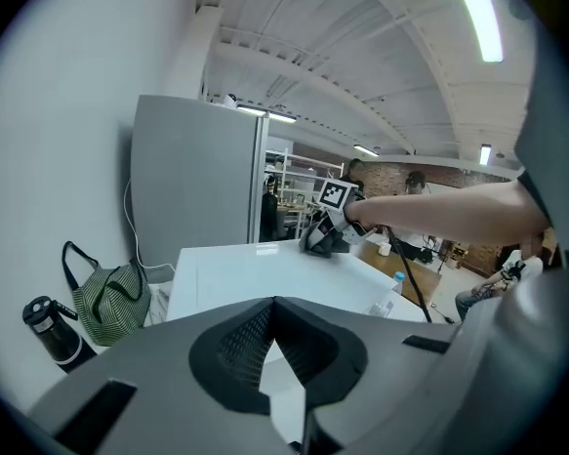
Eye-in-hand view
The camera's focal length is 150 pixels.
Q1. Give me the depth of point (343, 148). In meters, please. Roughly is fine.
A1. 3.96 meters.

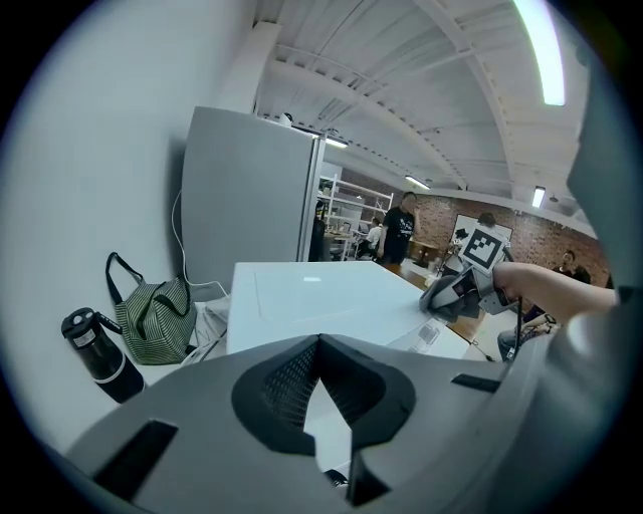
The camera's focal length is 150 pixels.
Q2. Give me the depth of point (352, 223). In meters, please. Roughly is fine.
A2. 3.54 meters.

